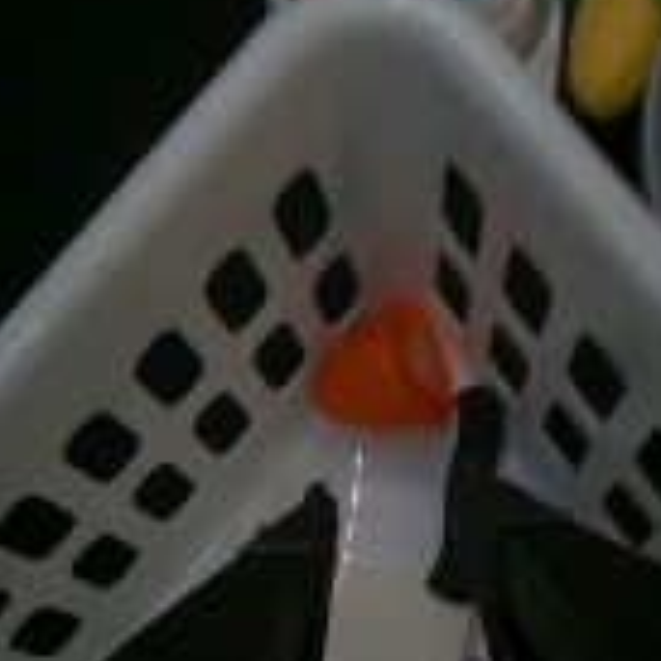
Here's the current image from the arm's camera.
nearer to lens (the spot at pixel (287,600) / the spot at pixel (470,89))	the spot at pixel (287,600)
the spot at pixel (509,12) camera distance	10.9 inches
the spot at pixel (402,388) observed depth	10.0 inches
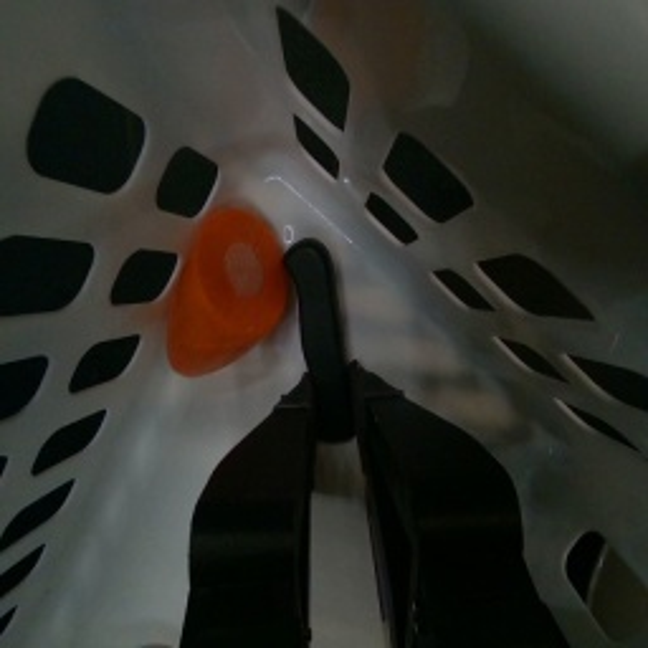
nearer to lens (the spot at pixel (456,401) / the spot at pixel (18,251))	the spot at pixel (18,251)
the black cleaver handle at (317,317) camera distance	5.3 inches
the spot at pixel (117,568) observed depth	6.7 inches
